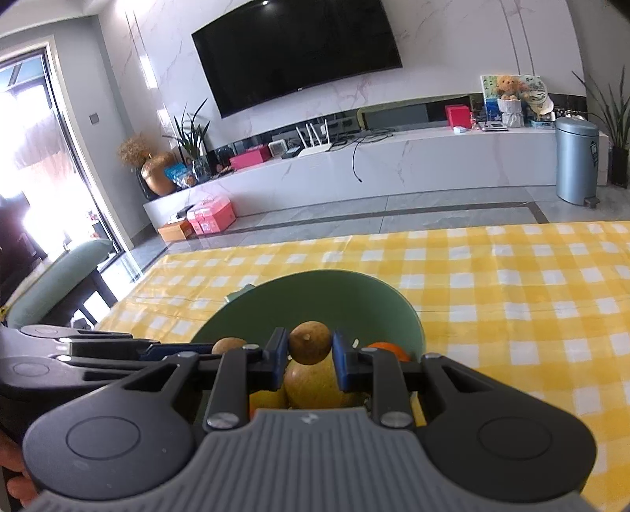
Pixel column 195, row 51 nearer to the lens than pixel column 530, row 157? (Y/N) N.
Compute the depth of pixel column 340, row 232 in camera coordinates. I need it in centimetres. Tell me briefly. Estimated at 140cm.
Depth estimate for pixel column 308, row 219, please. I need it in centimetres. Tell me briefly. About 164cm from the camera.
